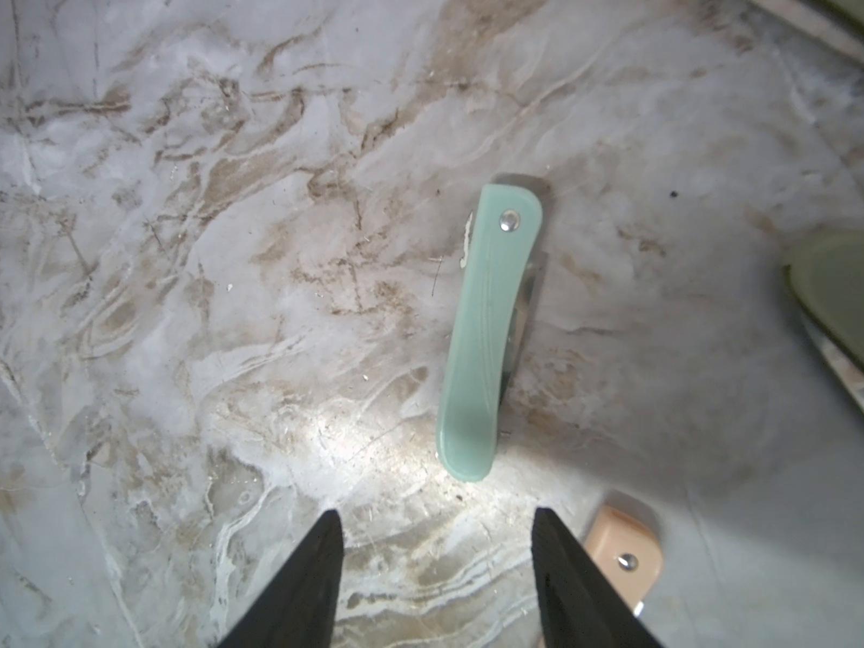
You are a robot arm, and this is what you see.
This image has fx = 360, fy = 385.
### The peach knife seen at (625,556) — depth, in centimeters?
11.8

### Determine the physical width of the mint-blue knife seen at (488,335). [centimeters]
2.5

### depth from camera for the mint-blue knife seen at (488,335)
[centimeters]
13.3

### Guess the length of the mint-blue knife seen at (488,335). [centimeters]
10.2

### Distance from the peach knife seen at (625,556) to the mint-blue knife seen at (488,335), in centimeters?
8.0

